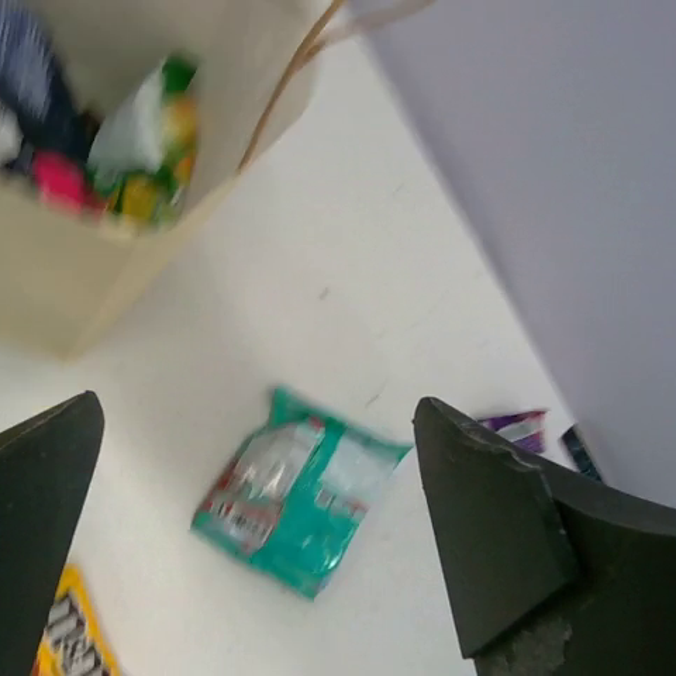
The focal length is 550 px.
> I'm about to grab the teal packet at (288,506). How wide is it? Tell me briefly.
The teal packet at (288,506): about 11.4 cm.
> Say how far the yellow packet at (75,648) is from the teal packet at (288,506). Tell me briefly.
About 18.0 cm.
> Can you tell how far the teal packet at (288,506) is from the camera? Answer in a sentence.
The teal packet at (288,506) sits about 44.7 cm away.
